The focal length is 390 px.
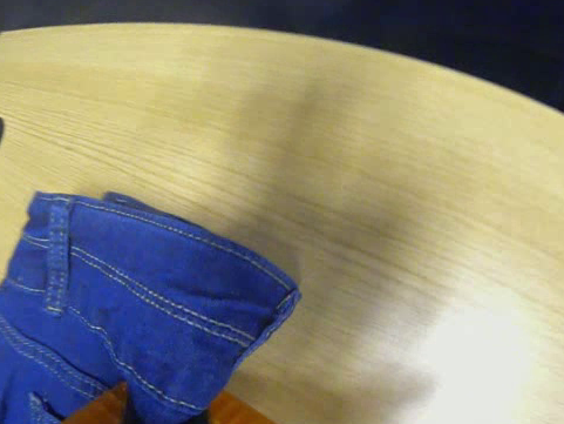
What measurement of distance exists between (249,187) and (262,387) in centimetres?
10.2

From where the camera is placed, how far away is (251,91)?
194 millimetres

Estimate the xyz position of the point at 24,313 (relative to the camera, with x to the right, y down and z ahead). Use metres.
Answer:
(-0.134, 0.062, 0.158)

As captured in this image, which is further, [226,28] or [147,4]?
[147,4]

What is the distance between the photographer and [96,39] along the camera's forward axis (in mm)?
243

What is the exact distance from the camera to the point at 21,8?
288 millimetres

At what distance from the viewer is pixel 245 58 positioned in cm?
20.4

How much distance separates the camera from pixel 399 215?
6.21 inches

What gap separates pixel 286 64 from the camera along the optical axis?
0.196 metres

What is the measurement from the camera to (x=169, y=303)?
0.455 feet

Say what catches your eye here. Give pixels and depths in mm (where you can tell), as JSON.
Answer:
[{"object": "jeans", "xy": [131, 293]}, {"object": "table", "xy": [401, 187], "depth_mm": 161}]

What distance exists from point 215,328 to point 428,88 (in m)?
0.163

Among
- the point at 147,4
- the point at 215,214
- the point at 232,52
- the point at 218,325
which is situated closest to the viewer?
the point at 218,325

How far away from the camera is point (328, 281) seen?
6.10 inches

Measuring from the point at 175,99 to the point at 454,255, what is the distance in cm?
17.2

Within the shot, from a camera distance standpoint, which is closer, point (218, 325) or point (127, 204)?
point (218, 325)

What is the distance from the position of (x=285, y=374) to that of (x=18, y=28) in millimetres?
461

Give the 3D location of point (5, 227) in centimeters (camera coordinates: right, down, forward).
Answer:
(-18.1, 1.0, 19.8)
